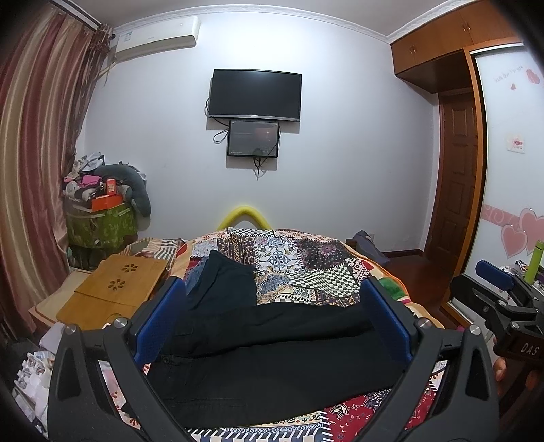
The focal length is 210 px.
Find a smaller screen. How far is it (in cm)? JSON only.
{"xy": [253, 138], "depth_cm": 153.7}
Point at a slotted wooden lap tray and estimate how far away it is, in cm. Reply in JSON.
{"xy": [115, 289], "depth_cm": 59.0}
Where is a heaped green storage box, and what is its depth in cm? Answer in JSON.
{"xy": [99, 224], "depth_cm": 114.5}
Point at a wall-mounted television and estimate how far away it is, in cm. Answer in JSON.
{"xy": [255, 95], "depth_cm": 144.1}
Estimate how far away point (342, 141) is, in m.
1.70
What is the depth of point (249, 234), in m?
1.03
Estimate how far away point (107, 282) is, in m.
0.61
